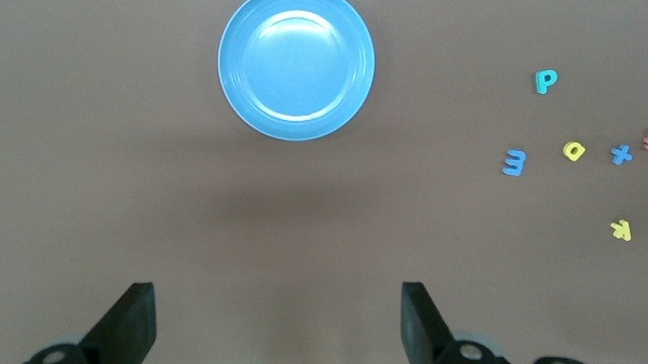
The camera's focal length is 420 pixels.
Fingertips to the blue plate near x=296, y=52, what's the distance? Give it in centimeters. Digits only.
41.4

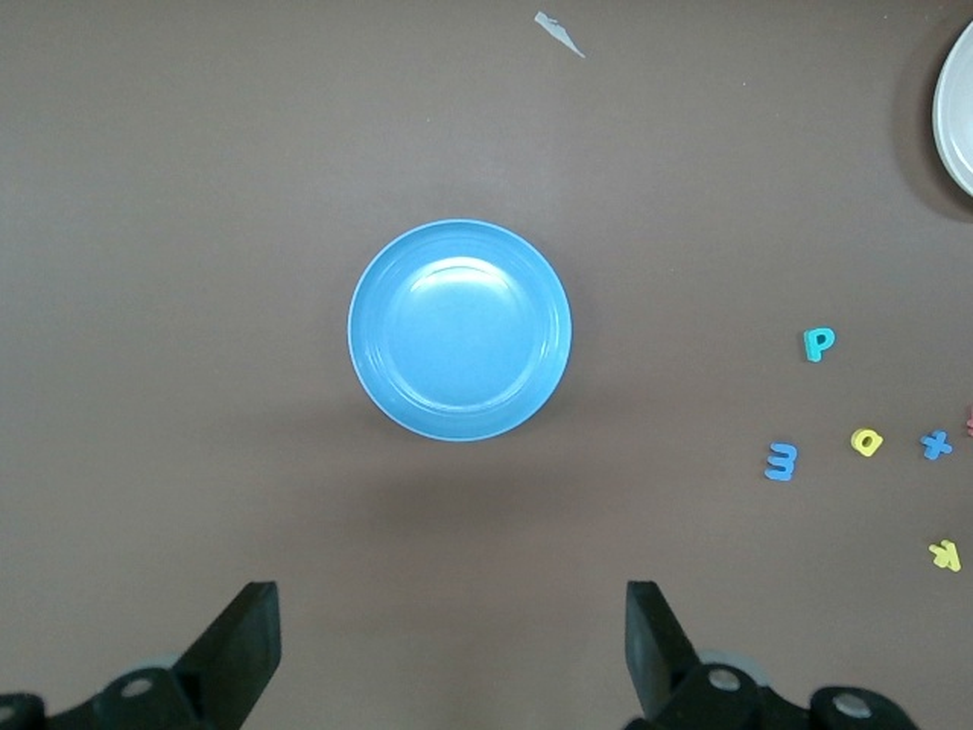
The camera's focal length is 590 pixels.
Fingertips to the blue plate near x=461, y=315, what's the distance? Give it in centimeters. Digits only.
39.1

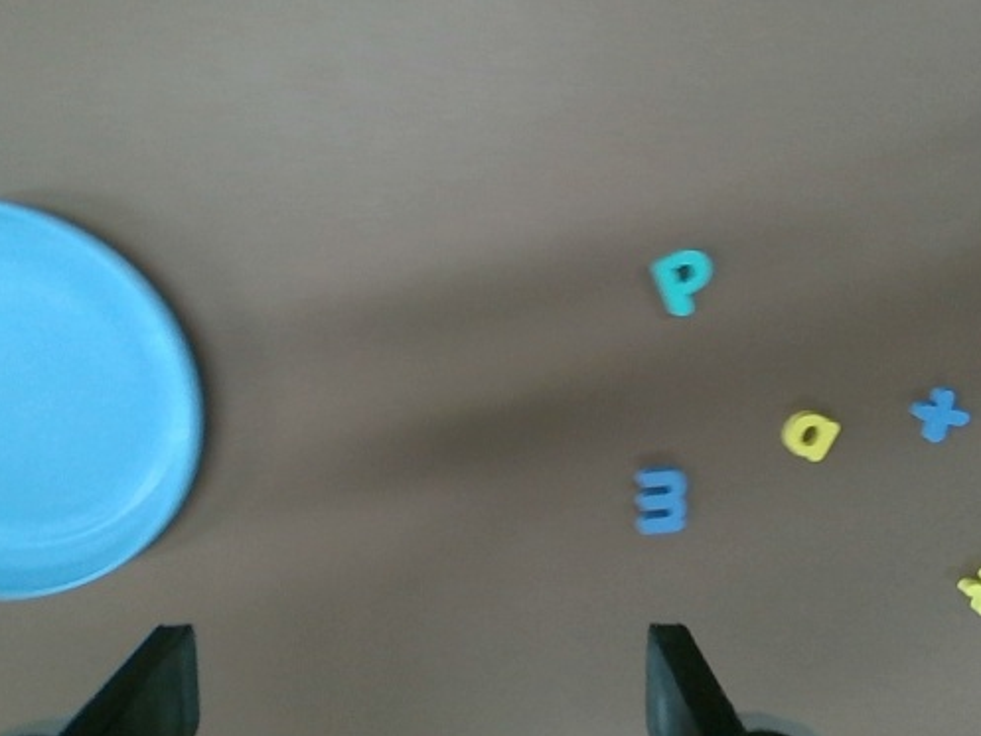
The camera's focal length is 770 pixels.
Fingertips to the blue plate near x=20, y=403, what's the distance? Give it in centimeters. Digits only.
30.5

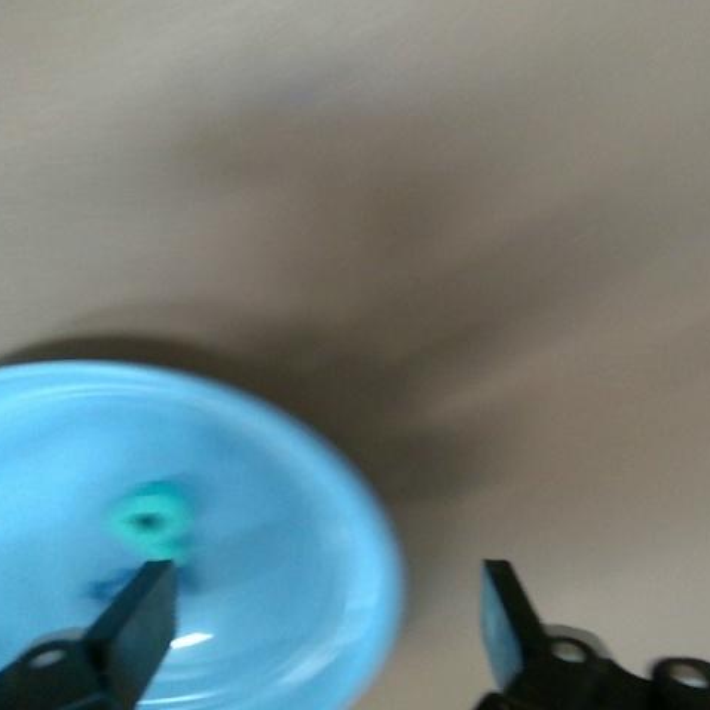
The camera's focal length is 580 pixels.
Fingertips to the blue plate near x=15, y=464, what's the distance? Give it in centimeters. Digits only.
11.6

